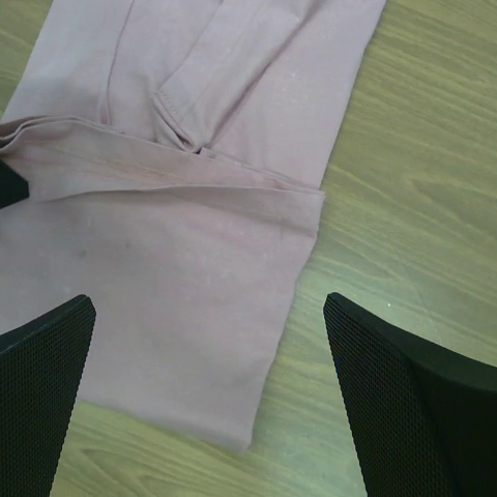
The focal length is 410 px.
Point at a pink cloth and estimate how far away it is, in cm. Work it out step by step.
Location: (174, 165)
Edge pixels: (0, 125), (316, 226)
Span in pixels = √((316 - 0)² + (226 - 125)²) = 332 px
True span ≈ 23.5 cm
Depth = focal length · true span / span in pixels = 410 · 23.5 / 332 = 29.0 cm
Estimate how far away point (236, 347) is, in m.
0.291
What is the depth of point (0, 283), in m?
0.298
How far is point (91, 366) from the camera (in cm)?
29.3
